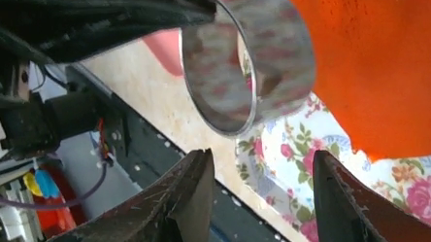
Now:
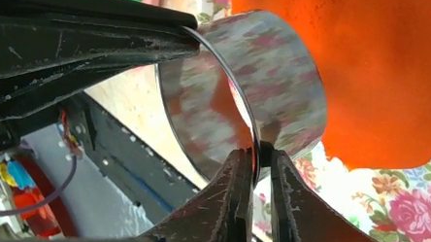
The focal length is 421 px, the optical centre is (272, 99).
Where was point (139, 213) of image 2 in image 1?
hidden
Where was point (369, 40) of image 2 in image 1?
[394, 45]
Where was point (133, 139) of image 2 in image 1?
[167, 144]
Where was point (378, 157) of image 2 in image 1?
[397, 148]
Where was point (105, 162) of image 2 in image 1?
[136, 168]
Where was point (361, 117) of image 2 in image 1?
[385, 112]
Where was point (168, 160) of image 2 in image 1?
hidden
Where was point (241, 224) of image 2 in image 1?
on the gripper
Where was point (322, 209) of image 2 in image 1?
on the gripper
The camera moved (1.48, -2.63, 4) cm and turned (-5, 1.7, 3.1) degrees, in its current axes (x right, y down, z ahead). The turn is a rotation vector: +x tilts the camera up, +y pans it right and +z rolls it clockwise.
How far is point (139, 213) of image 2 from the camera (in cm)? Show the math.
Match in image 1: hidden, so can't triangulate
Depth by eye ≈ 51.6 cm
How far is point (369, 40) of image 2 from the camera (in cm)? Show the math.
Match in image 1: (394, 45)
Lens distortion: small
With the camera's turn undone = (394, 45) rotated by (5, -1.7, -3.1) degrees = (378, 1)
Disparity in y = 1 − 40 = -39 px
Pixels from centre = 1 − 99 = -98 px
Depth = (focal length × move down − pixels from centre × move ahead) / disparity = (421 × (-2.63) − (-98) × 4) / (-39) = (-1107.23 − (-392)) / (-39) = -715.23 / (-39) = 18.3 cm
